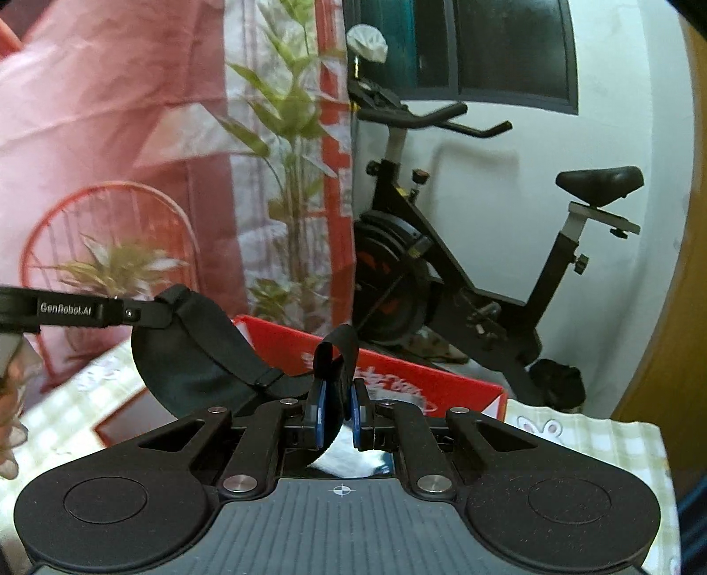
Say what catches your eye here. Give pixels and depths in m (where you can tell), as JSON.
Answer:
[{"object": "blue-and-white packet", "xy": [348, 460]}, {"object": "cloth", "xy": [190, 353], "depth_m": 0.241}, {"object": "open red strawberry box", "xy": [397, 375], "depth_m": 0.312}]

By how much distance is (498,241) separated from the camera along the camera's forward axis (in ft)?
3.533

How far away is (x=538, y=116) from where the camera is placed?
0.801m

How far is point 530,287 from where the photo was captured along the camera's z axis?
1048mm

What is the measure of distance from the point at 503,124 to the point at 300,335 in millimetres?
950

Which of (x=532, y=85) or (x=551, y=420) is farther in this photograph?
(x=532, y=85)

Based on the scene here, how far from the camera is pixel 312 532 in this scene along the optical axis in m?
0.045

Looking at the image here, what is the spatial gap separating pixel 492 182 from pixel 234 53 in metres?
0.911

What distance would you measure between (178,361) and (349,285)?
2.939 feet

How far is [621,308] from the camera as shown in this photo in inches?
32.05

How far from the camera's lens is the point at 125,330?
0.606 metres

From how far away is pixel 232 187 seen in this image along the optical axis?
70.5cm

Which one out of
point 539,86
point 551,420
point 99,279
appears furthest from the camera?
point 539,86

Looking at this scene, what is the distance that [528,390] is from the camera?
3.015 ft

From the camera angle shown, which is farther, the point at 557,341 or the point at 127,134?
the point at 557,341

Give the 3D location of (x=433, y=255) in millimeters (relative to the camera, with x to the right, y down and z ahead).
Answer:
(299, -168, 997)

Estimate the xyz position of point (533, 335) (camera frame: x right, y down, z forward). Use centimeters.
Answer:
(57.5, 7.8, 84.7)
